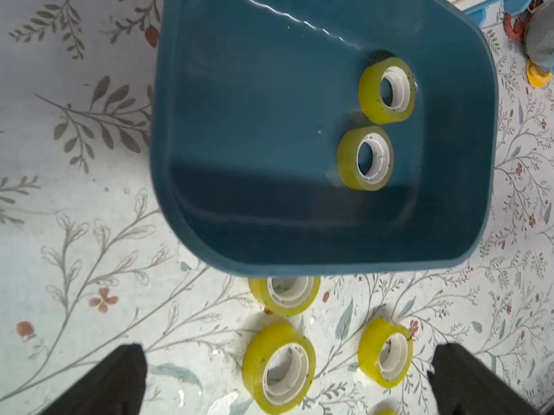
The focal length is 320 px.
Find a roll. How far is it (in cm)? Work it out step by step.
Location: (277, 383)
Edges: (248, 345), (307, 391)
Size in pixels = sqrt((307 - 248)^2 + (391 - 345)^2) = 75 px
True size: about 5.3 cm
Distance from the camera = focal length * true size / size in pixels = 320 * 5.3 / 75 = 22.6 cm
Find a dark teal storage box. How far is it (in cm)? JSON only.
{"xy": [292, 7], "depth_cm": 21.6}
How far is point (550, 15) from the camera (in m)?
0.373
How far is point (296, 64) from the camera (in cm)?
22.8
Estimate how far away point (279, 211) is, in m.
0.226
